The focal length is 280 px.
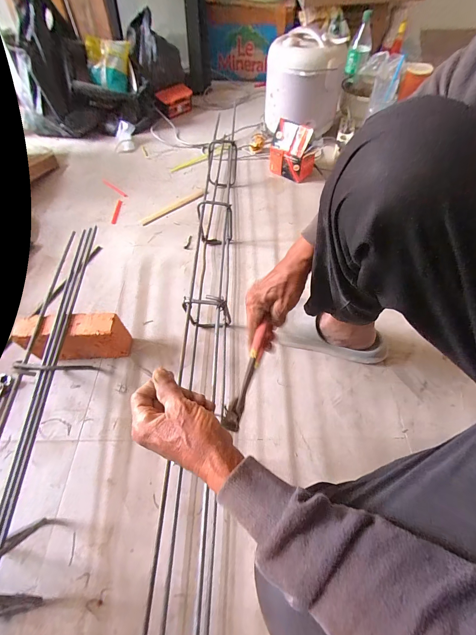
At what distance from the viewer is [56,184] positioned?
962 millimetres

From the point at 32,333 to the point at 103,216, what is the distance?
48.0 centimetres

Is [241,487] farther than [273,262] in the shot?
No

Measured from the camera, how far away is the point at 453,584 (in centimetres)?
18.0

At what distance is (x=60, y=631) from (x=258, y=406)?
1.351 feet

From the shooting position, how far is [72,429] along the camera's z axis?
0.521m

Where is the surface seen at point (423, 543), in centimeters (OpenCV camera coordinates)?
(14.4, 17.6, 20.5)

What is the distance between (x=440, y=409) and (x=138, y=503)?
1.861 ft

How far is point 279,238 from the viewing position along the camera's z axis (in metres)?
0.788

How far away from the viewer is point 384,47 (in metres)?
1.232

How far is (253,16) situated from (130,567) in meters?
1.795

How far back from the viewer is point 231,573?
1.293 feet

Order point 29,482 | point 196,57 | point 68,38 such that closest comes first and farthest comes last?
point 29,482
point 68,38
point 196,57

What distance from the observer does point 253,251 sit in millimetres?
766

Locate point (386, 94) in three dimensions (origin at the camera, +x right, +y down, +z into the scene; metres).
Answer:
(0.465, -0.696, 0.881)

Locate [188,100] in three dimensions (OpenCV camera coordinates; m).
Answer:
(-0.200, -0.889, 1.184)

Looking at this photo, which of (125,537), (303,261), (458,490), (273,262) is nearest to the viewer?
(458,490)

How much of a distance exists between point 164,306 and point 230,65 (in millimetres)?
1370

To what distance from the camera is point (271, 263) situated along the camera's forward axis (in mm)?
749

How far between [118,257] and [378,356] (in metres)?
0.690

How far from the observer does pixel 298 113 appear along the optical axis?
1.030 metres

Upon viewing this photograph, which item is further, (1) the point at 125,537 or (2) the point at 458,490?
(1) the point at 125,537

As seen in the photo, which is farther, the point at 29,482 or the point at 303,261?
the point at 29,482
